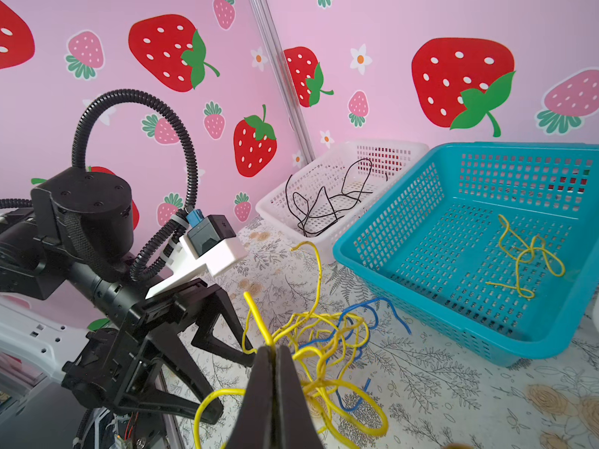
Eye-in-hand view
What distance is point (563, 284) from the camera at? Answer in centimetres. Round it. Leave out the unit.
36
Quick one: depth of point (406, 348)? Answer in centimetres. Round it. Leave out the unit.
38
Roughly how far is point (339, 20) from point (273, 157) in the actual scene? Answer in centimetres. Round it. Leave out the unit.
41
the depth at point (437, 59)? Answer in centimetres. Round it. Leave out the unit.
53
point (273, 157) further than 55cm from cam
yes
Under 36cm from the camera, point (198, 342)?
yes
